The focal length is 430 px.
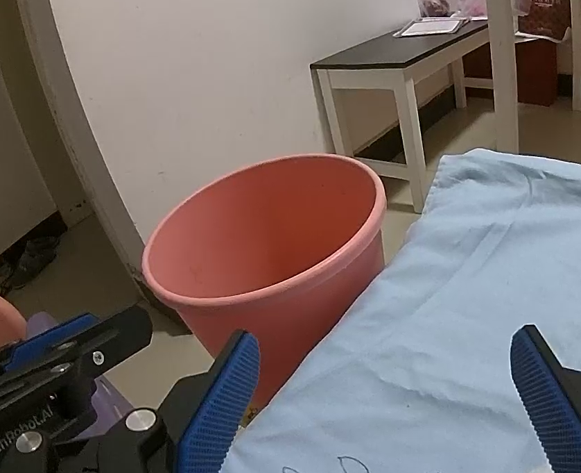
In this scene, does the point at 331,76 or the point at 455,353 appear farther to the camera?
the point at 331,76

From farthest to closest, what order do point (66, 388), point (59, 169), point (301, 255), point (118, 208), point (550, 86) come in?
point (59, 169) > point (550, 86) > point (118, 208) > point (301, 255) > point (66, 388)

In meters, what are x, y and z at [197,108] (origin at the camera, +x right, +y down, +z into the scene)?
(-0.222, -0.285, 0.934)

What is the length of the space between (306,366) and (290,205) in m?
0.235

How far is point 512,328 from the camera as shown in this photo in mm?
238

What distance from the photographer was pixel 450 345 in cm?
24.3

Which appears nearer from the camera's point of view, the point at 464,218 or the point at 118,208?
the point at 464,218

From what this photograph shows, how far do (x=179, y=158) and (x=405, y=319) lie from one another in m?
0.779

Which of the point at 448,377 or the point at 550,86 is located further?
the point at 550,86

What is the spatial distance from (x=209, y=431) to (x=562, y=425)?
7.5cm

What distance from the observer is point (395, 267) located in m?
0.303

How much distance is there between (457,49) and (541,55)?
0.687 m

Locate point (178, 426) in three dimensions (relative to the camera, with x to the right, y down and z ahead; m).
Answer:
(-0.025, 0.039, 0.082)

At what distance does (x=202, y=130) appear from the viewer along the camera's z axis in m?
0.961

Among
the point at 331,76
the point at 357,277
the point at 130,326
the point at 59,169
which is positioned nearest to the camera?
the point at 130,326

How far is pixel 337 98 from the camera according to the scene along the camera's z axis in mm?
1198

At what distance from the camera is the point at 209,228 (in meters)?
0.452

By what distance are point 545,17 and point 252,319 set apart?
1.774m

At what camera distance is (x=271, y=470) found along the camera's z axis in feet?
0.677

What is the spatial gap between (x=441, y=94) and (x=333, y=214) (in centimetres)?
152.4

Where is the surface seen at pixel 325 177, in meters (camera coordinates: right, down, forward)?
(0.035, -0.059, 0.429)

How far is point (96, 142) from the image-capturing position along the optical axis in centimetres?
79.1

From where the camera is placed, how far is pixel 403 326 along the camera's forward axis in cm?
26.5
